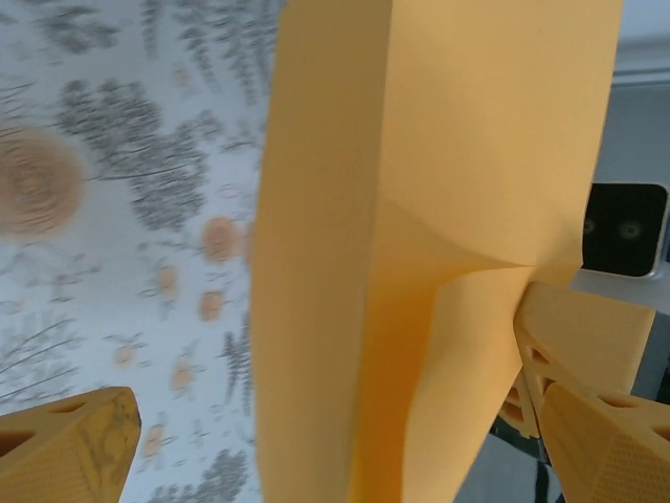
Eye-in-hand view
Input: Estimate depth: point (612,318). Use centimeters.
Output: 11.6 cm
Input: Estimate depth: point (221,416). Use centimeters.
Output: 26.5 cm
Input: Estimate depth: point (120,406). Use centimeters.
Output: 8.8 cm
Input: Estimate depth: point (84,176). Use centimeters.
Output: 17.3 cm
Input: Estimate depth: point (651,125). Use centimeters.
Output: 62.8 cm
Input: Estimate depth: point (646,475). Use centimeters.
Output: 6.4 cm
